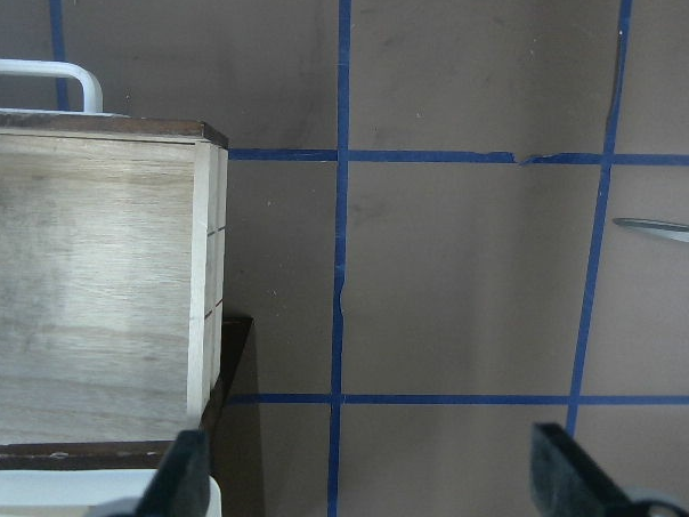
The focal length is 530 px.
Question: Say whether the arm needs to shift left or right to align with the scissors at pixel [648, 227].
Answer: right

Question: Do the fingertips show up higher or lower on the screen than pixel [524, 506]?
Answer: Higher.

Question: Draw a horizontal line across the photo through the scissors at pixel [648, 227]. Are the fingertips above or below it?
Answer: Below.

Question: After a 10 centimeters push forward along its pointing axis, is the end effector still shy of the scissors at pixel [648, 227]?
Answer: Yes.

